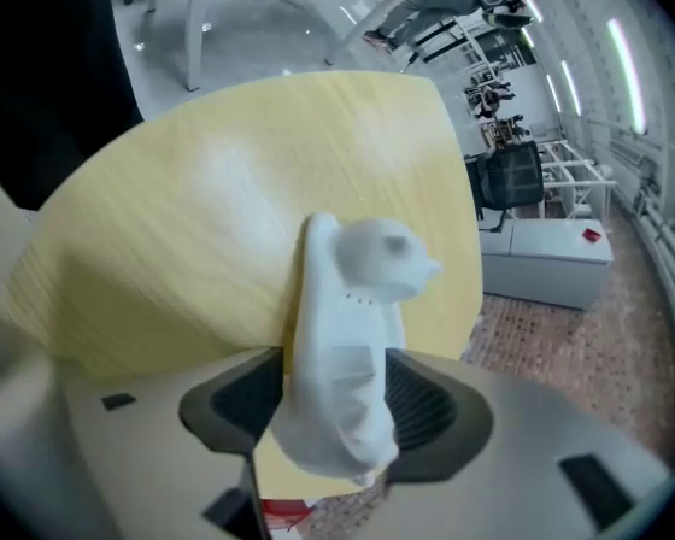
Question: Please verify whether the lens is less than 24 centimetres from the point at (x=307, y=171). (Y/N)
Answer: Y

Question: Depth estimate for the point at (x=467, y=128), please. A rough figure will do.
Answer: 206 centimetres

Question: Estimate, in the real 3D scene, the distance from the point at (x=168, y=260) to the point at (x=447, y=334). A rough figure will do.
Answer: 38 centimetres

